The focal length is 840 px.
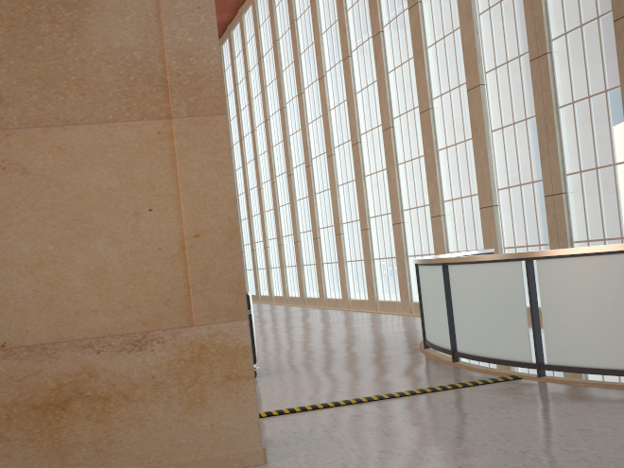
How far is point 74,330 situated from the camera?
7.84 meters

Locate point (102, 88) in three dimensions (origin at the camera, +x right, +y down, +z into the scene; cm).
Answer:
(-204, -142, 807)

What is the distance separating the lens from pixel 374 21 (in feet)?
103

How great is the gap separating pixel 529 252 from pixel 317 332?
37.7 feet

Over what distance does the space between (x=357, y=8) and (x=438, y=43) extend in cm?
702

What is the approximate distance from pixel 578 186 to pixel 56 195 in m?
15.8

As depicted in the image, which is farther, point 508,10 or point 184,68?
point 508,10

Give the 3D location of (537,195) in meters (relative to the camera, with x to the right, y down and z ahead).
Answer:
(5.91, -1.01, 22.64)

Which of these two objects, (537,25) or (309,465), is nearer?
(309,465)

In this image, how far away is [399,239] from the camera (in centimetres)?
3107

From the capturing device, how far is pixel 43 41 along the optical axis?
7.93 metres

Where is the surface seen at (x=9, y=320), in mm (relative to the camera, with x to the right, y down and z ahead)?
(-2846, 809, 7676)

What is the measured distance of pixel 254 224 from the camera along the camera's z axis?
52561 mm

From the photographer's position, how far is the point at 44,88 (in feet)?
25.9

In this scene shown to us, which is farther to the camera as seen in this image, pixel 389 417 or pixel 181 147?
pixel 389 417

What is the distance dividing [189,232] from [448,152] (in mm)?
19894

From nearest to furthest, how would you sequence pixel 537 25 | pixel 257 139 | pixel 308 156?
pixel 537 25 → pixel 308 156 → pixel 257 139

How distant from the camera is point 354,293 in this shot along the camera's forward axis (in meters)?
36.6

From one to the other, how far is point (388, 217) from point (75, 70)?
24776 millimetres

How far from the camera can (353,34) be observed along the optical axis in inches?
1337

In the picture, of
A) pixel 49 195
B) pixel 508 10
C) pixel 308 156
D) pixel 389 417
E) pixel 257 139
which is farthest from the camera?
pixel 257 139

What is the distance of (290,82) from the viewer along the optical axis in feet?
139

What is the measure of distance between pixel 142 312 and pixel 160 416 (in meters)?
1.03
